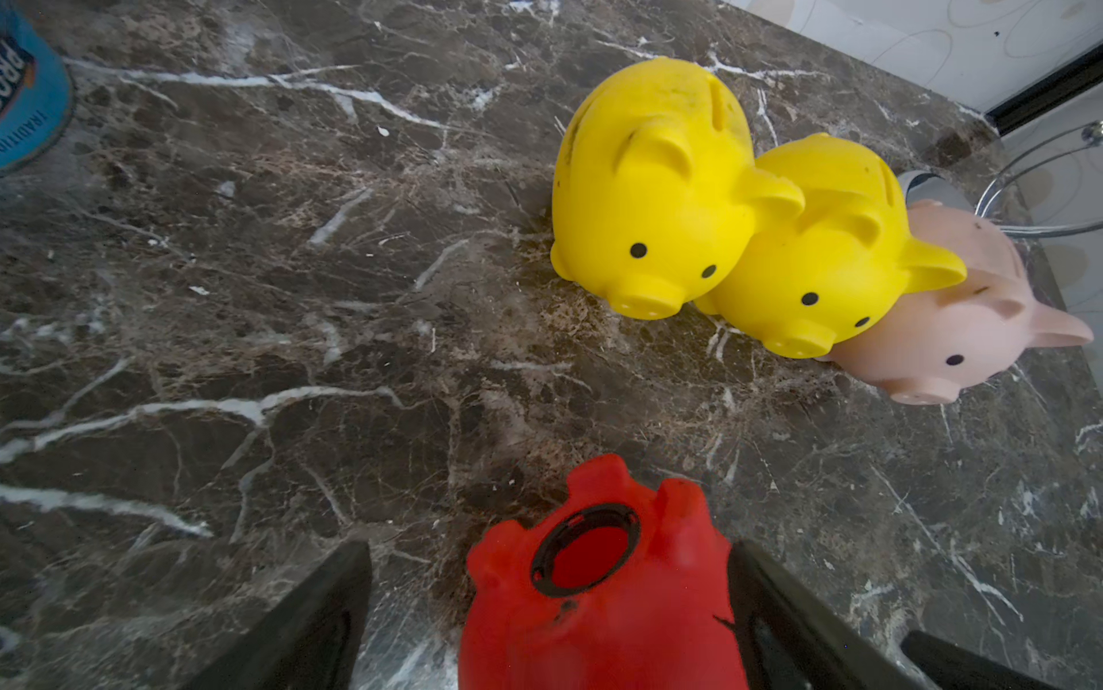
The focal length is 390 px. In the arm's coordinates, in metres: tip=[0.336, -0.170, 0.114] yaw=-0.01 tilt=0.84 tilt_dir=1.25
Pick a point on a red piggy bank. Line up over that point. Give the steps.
Red piggy bank: at (603, 607)
Where the gripper would land: (496, 532)
Gap right in the image ≈ 0.024 m
Gap up in the image ≈ -0.016 m
Image right, in the arm's axes = (cos(yaw), sin(yaw)) = (cos(-0.01), sin(-0.01)) = (1.000, -0.010)
Image up, in the arm's axes = (-sin(yaw), cos(yaw)) = (0.010, 1.000)
Move = gap right · image right + gap up · image up = 0.024 · (1.000, -0.010) + (-0.016) · (0.010, 1.000) = (0.024, -0.016) m
New position = tip + move = (0.336, -0.170) + (0.024, -0.016) = (0.360, -0.186) m
Length of the move = √(0.024² + (-0.016)²) = 0.029 m
Lined up already (within 0.02 m)? 0.029 ≥ 0.02, so no
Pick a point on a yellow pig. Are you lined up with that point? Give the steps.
Yellow pig: at (825, 271)
Where the gripper would land: (496, 532)
Gap right in the image ≈ 0.150 m
Gap up in the image ≈ 0.109 m
Image right, in the arm's axes = (cos(yaw), sin(yaw)) = (cos(-0.01), sin(-0.01)) = (1.000, -0.010)
Image up, in the arm's axes = (-sin(yaw), cos(yaw)) = (0.010, 1.000)
Move = gap right · image right + gap up · image up = 0.150 · (1.000, -0.010) + 0.109 · (0.010, 1.000) = (0.151, 0.107) m
New position = tip + move = (0.336, -0.170) + (0.151, 0.107) = (0.487, -0.063) m
Length of the move = √(0.151² + 0.107²) = 0.185 m
Lined up (within 0.02 m)? 0.185 ≥ 0.02, so no
